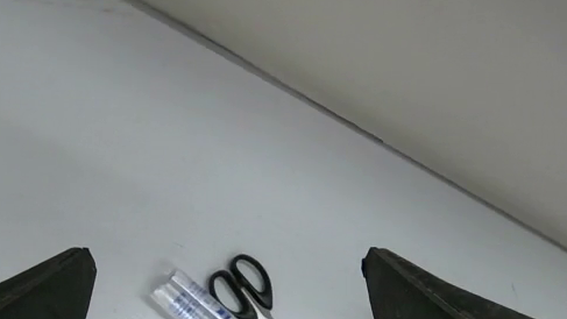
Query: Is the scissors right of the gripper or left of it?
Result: right
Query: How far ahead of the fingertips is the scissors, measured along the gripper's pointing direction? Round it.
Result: 0.13 metres
